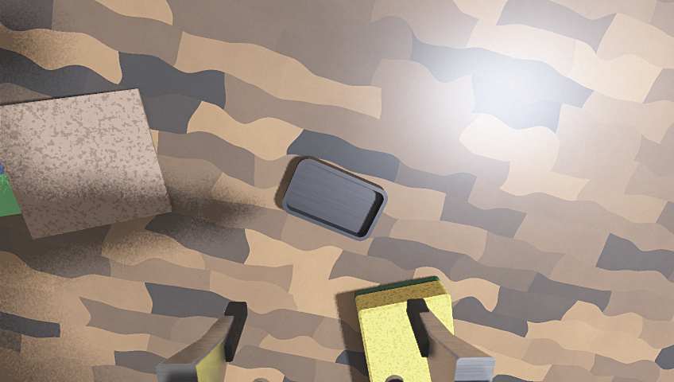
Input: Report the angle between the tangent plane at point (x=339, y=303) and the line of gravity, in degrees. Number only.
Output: 90
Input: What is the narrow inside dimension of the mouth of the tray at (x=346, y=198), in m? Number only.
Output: 0.038
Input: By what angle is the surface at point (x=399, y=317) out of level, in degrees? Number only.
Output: 0
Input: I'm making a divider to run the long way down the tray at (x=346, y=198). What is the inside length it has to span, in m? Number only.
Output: 0.065
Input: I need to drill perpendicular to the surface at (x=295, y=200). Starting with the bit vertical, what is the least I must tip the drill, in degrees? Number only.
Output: 0
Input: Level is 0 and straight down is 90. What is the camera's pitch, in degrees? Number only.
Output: 73
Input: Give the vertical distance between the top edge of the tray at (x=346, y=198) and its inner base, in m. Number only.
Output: 0.008
